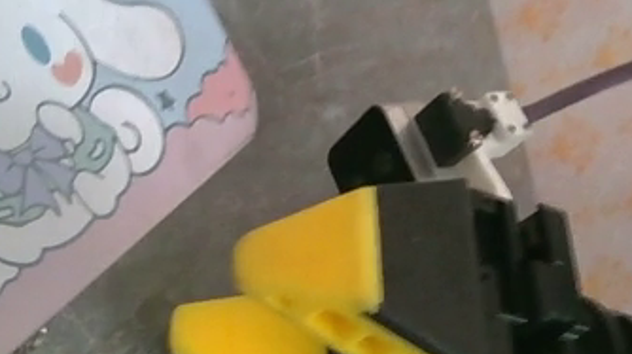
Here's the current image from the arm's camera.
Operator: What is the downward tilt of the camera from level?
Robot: 31 degrees
